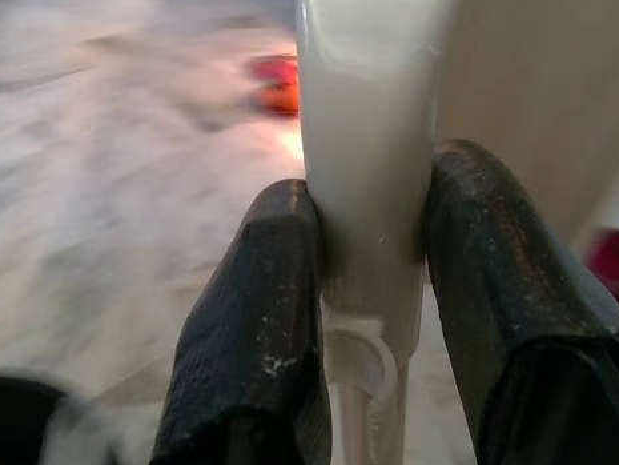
1. which is deeper the spot at 541,97 or the cream dustpan handle located at 374,92
spot at 541,97
2. What is the distance between the camera and the spot at 48,251? Use mm. Leave out the unit.
1034
3. Give me the depth of the spot at 342,305. Use mm. Leave out the unit.
93
4. How much distance lies between the cream dustpan handle located at 374,92 and the spot at 541,97, point to point? Use mm. Leave out the unit.
842
5. What's the distance between the spot at 401,40 and the spot at 156,335? Use mm. Leave out the unit.
926
6. Q: distance between the spot at 361,93 and the spot at 48,251? Use mm. Leave out the unit.
1086
